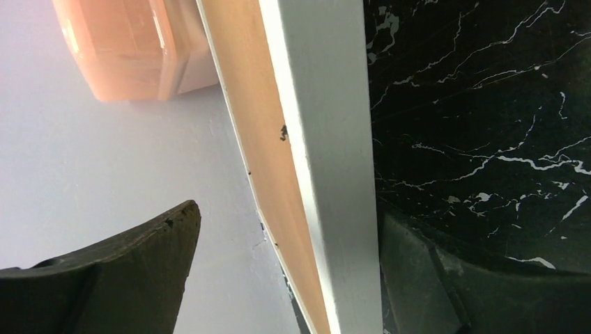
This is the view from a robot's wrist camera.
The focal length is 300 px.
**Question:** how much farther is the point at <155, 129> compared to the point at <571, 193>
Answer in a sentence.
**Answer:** It's 382 millimetres deeper.

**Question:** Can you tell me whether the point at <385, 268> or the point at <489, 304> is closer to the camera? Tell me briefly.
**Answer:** Closer: the point at <489, 304>

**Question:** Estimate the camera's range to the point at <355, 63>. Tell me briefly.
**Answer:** About 95 millimetres.

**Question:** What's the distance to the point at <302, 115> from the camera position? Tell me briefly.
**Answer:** Looks like 93 millimetres.

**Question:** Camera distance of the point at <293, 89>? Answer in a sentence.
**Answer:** The camera is 90 millimetres from the point at <293, 89>.

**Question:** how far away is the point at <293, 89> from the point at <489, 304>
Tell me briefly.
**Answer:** Looks like 72 millimetres.

